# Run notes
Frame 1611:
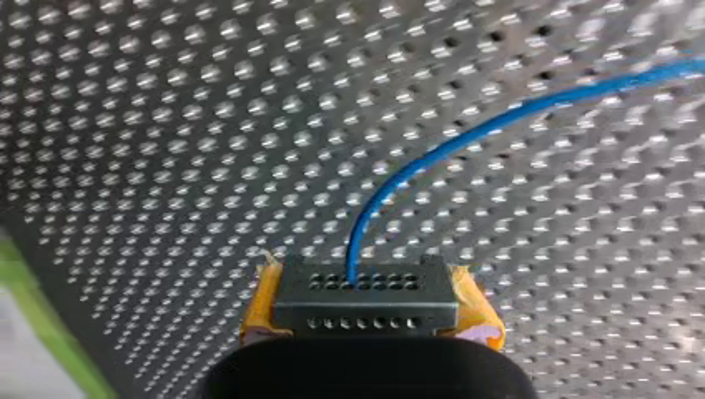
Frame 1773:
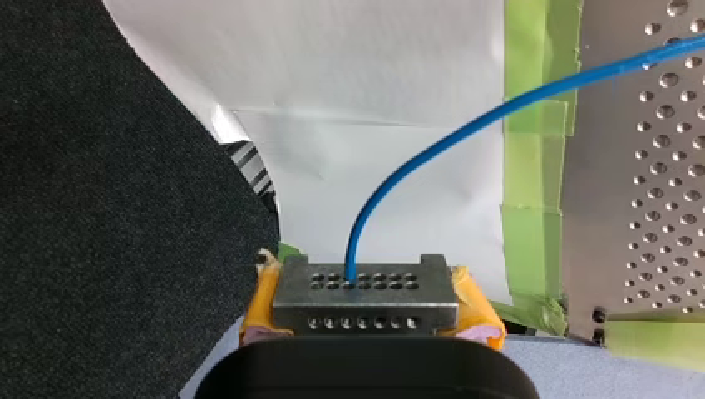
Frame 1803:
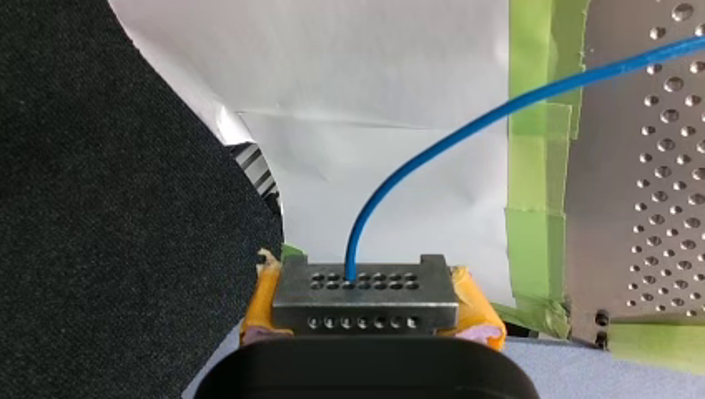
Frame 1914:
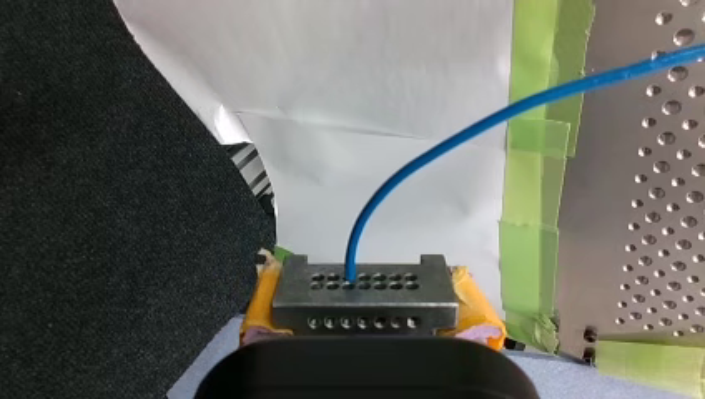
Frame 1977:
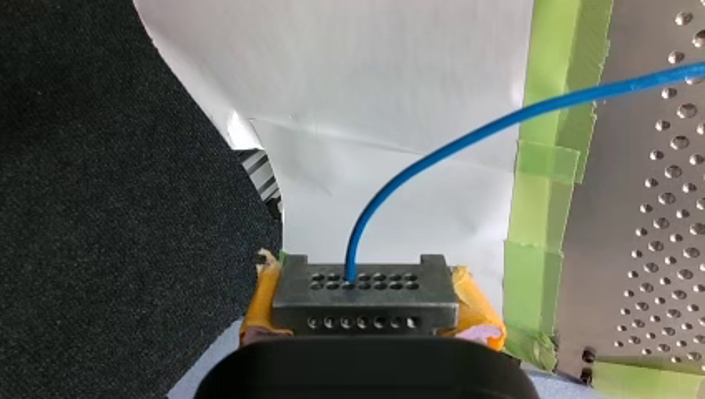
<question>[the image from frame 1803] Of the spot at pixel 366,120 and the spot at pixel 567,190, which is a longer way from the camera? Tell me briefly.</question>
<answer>The spot at pixel 366,120 is the farther one.</answer>
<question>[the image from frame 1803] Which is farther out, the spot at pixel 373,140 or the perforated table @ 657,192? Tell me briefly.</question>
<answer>The spot at pixel 373,140 is the more distant one.</answer>
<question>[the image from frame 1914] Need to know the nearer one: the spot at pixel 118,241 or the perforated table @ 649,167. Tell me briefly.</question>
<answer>The nearer one is the perforated table @ 649,167.</answer>
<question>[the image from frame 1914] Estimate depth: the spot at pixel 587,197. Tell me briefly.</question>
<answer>It's roughly 34.0 cm from the lens.</answer>
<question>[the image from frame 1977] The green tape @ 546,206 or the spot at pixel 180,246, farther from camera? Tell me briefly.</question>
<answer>The spot at pixel 180,246 sits farther back.</answer>
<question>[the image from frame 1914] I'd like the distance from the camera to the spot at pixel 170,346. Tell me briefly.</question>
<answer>Somewhere near 48.5 cm.</answer>
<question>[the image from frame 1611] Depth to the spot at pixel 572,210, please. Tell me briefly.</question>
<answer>Maybe 25.7 cm.</answer>
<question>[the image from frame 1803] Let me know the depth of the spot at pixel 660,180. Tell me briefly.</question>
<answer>Somewhere near 31.6 cm.</answer>
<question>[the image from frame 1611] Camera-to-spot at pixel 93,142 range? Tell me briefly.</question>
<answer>Depth: 30.4 cm.</answer>
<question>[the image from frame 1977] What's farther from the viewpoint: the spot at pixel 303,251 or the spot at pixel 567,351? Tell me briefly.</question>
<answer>My answer is the spot at pixel 303,251.</answer>
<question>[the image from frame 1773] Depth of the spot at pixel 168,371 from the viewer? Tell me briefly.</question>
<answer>48.2 cm or so.</answer>
